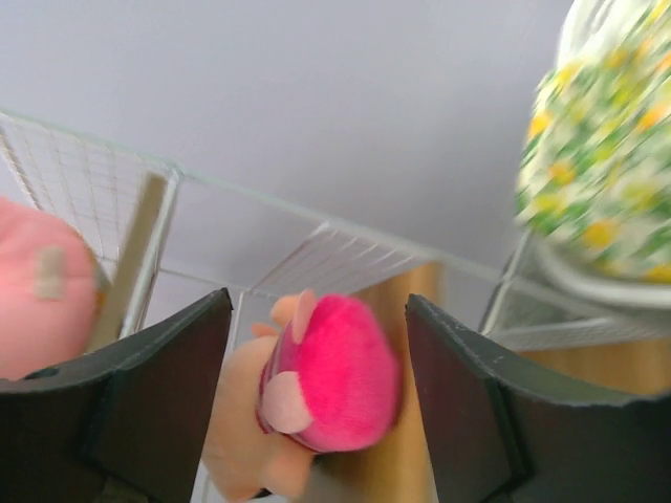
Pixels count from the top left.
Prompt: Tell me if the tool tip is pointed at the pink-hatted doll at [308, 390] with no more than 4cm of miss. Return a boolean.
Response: false

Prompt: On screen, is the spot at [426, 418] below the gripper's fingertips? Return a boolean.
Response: True.

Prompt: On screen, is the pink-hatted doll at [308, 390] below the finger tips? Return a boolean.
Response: True.

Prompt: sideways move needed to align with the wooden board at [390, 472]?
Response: Maybe 0.038m right.

